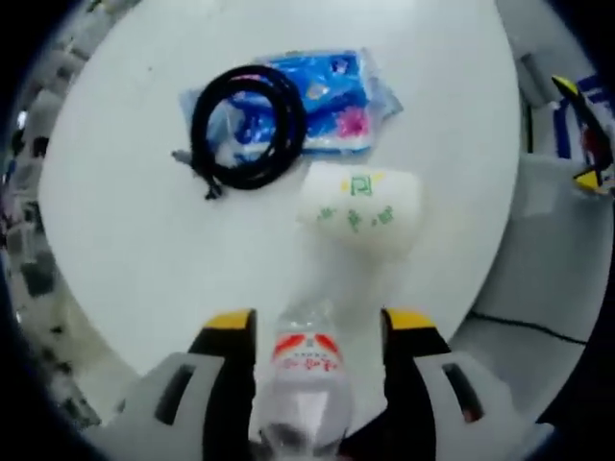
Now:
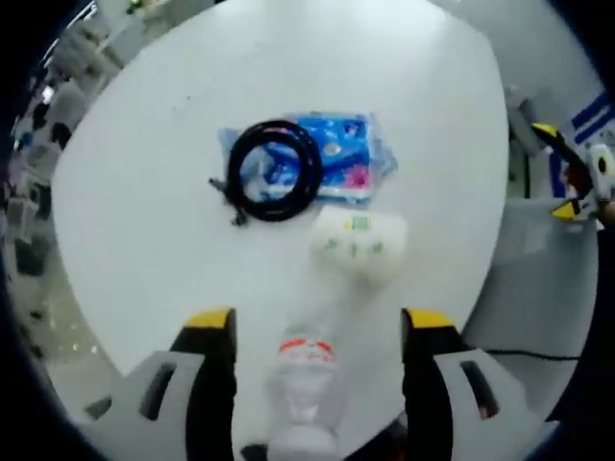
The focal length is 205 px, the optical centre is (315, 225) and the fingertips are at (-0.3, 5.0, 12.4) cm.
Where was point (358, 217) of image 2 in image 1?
[358, 177]
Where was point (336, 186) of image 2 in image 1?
[326, 136]
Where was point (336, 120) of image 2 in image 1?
[320, 57]
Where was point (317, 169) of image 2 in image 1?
[299, 117]
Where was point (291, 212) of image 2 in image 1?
[273, 174]
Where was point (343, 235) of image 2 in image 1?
[341, 201]
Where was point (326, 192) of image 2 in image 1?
[314, 145]
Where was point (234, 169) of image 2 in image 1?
[200, 134]
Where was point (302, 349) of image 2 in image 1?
[299, 351]
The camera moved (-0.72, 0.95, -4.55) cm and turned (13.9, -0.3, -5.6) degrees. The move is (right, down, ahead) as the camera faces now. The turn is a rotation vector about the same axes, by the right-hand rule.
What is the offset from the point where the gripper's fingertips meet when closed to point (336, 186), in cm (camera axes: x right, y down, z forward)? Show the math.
Same point in image 1: (326, 136)
Lens distortion: small
With the camera's turn undone = (326, 136) rotated by (-13.9, 0.3, 5.6) degrees = (332, 192)
Disparity in y = 192 - 186 = 6 px, too small to triangulate
Depth by eye ≈ 22.8 cm
Right of the camera = (x - centre x) · depth / focal length = (336 - 315) · 22.8 / 205 = 2.3 cm
Down from the camera = (y - centre y) · depth / focal length = (186 - 225) · 22.8 / 205 = -4.3 cm
Offset = (right, down, depth) - fingertips = (2.3, -4.3, 22.8) - (-0.3, 5.0, 12.4) = (2.6, -9.3, 10.4) cm
Would the fingertips close on that exact spot? no
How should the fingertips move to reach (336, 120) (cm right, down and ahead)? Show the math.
Same point in image 1: (320, 57)
Lens distortion: too large to triangulate
Depth by eye ≈ 23.5 cm
Right of the camera ≈ 2.7 cm
Down from the camera ≈ -13.4 cm
Offset = (right, down, depth) - fingertips = (2.7, -13.4, 23.5) - (-0.3, 5.0, 12.4) = (3.0, -18.4, 11.1) cm
Would the fingertips close on that exact spot? no
